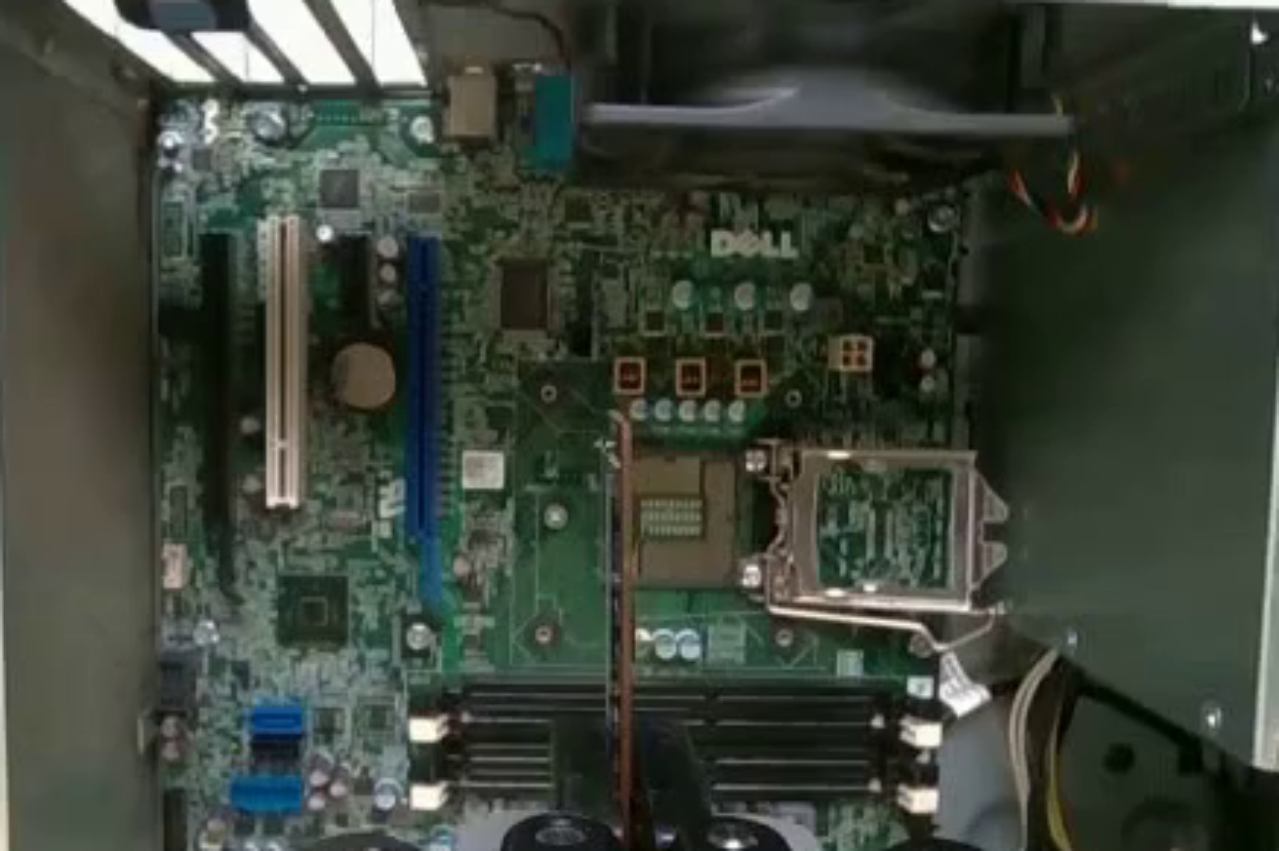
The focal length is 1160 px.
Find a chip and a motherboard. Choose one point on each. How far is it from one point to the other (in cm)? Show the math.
Chip: at (311, 600), depth ≈ 36.0 cm
Motherboard: at (414, 323), depth ≈ 34.6 cm
Gap in the image plane ≈ 9.1 cm
Depth gap = 36.0 - 34.6 = 1.4 cm
Total distance = √(gap in the image plane² + depth gap²) = √(9.1² + 1.4²) = 9.2 cm
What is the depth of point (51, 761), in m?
0.291
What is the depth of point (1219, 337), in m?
0.233
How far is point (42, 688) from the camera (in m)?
0.284
